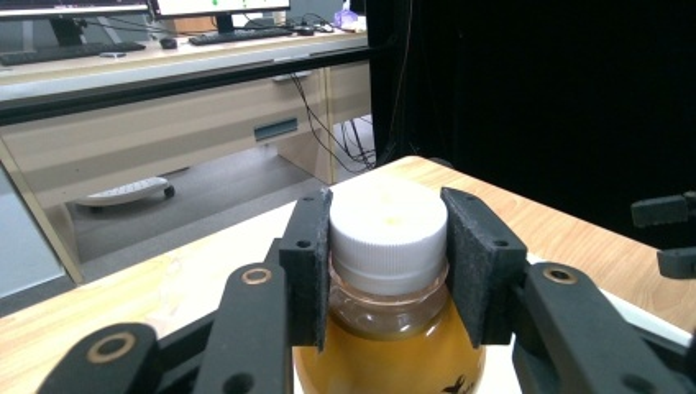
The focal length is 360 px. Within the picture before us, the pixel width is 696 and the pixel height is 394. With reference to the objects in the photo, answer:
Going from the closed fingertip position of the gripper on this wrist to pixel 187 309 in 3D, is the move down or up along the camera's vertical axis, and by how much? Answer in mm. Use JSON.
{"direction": "down", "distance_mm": 121}

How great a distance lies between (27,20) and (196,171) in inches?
39.01

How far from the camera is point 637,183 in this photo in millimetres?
1131

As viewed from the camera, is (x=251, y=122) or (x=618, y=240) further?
(x=251, y=122)

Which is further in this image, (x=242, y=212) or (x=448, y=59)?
(x=242, y=212)

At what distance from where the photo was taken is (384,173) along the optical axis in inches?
27.12

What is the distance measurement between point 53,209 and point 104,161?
0.328 m

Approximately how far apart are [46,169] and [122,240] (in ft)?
1.611

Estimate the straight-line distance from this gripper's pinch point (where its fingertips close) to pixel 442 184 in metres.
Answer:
0.551

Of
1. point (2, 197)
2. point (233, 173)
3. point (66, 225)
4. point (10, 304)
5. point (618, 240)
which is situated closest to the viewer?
point (618, 240)

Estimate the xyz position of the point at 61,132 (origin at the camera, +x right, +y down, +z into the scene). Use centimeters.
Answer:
(-92.6, -21.0, 114.0)

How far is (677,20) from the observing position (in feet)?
3.068

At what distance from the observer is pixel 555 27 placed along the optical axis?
116.8 centimetres

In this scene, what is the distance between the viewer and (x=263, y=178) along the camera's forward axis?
79.31 inches

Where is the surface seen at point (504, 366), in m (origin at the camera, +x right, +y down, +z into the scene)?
(0.145, 0.157, 0.328)

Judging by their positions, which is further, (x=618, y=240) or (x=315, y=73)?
(x=315, y=73)

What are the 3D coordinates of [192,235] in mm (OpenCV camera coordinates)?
(-685, 169, 1566)

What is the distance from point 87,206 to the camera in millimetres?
1807

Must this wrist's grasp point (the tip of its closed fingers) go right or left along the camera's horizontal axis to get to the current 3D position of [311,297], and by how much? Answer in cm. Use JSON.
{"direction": "left", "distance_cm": 1.7}

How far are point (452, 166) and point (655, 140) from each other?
0.807 metres

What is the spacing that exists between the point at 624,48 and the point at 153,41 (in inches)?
69.42

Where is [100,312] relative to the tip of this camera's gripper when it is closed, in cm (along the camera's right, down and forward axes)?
(-29.4, 12.5, 29.2)

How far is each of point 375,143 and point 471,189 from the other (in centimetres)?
113.6

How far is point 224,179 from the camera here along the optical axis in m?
2.017

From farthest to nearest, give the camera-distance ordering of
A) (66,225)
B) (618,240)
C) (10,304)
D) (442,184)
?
(66,225)
(10,304)
(442,184)
(618,240)

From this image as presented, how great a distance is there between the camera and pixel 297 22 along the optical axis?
6.055ft

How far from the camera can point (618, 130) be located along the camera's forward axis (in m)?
1.122
